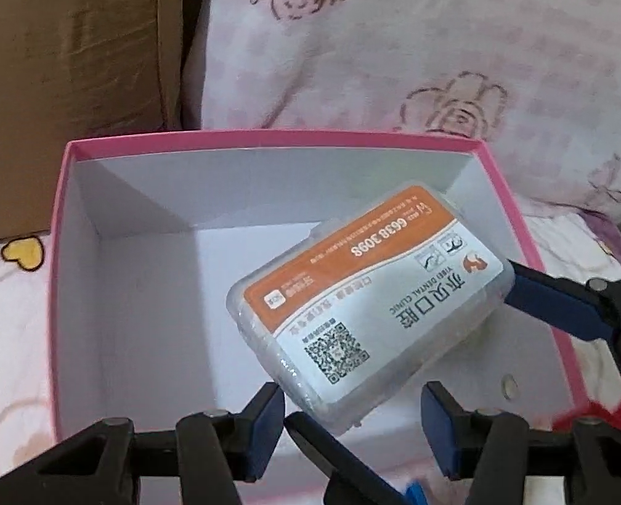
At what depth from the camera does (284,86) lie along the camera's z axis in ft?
0.970

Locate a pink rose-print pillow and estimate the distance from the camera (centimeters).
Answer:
[468, 28], 28.4 centimeters

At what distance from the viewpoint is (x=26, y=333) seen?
0.939ft

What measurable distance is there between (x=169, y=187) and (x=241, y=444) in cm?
23.5

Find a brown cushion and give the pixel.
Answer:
[7,89]

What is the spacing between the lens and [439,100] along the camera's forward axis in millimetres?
332

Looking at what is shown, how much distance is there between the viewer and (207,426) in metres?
0.095

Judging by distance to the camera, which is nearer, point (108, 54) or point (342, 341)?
point (342, 341)

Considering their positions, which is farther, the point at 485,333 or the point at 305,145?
the point at 485,333

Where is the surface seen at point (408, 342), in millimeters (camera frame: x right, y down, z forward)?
(30, 27, 136)

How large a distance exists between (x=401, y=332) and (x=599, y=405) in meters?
0.338

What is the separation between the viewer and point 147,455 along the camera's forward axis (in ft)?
0.299

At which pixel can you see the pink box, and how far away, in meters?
(66, 287), 0.225 meters

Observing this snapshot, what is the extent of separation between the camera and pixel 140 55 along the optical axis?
0.252 meters

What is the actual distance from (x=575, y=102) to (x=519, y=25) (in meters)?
0.108

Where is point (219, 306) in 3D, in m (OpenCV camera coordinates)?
(-0.067, 0.038, 0.331)

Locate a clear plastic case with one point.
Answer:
[376,305]

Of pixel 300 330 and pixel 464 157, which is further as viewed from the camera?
pixel 464 157

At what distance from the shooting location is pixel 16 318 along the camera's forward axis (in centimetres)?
28.9

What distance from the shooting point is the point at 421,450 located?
30.5cm

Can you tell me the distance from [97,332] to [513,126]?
0.368 m
